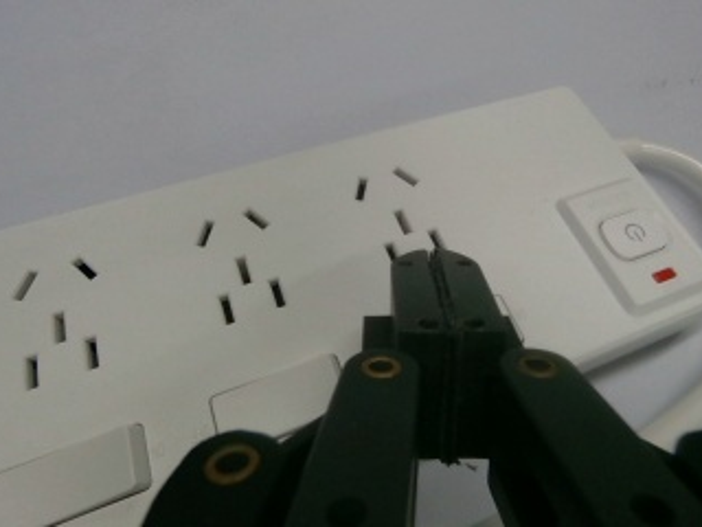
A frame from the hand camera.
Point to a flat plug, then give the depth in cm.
I don't see any flat plug in this image.
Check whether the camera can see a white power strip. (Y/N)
Y
